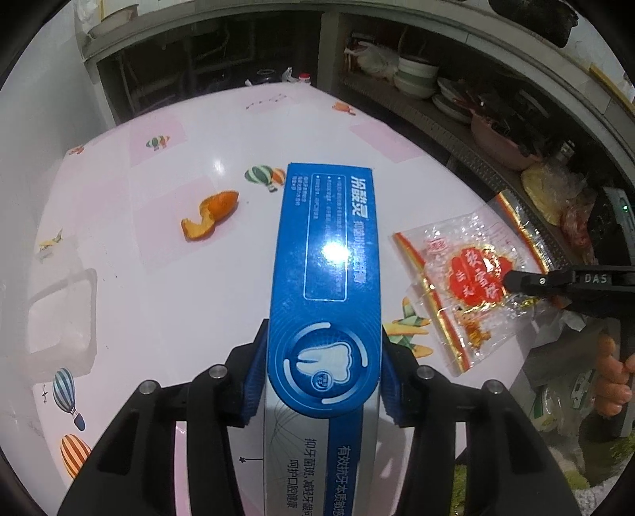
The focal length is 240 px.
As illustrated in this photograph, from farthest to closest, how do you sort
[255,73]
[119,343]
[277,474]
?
[255,73] → [119,343] → [277,474]

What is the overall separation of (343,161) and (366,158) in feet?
0.099

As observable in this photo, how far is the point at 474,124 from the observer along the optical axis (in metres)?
0.528

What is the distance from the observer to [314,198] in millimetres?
115

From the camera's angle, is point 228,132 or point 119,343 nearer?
point 119,343

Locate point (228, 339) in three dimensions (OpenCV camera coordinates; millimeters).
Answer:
(-61, 49, 154)

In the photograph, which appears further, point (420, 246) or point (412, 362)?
point (420, 246)

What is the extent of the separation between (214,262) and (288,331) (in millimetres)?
119

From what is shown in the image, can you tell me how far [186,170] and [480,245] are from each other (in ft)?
1.081

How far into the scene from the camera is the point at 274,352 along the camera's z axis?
89 mm

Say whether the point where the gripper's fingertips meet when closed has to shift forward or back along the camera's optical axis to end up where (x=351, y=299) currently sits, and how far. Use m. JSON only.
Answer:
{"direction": "back", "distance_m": 0.032}

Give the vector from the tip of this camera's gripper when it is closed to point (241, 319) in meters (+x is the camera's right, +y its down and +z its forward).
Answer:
(-0.053, 0.001, 0.032)

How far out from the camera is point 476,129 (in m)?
0.530

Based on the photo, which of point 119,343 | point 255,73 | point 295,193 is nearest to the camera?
point 295,193

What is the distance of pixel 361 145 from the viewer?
27.9 centimetres

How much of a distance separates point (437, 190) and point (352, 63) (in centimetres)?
92.3

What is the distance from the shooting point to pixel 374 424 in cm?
8.1

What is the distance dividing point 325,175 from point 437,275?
131mm

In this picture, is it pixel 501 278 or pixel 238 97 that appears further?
pixel 238 97

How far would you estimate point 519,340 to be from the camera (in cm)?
16.2

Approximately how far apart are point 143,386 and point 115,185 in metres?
0.303

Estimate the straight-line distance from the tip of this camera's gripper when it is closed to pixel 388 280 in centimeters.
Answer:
8.1

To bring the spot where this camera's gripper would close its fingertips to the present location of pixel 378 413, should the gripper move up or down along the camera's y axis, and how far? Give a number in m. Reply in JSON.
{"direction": "down", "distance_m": 0.023}

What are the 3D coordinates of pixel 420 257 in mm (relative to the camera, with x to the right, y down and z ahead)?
(87, -9, 195)

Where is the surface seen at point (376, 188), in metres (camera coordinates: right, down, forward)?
(0.060, -0.081, 0.238)

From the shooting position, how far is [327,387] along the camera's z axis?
8.4cm

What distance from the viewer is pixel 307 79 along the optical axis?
80.7cm
